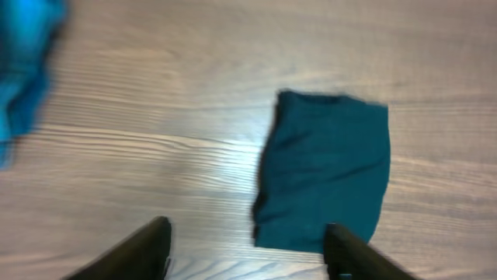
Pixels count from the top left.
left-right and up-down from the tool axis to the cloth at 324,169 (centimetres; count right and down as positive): 10, 11
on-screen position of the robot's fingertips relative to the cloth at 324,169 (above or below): below
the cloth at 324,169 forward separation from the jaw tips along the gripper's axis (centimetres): 21
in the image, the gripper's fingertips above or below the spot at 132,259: above
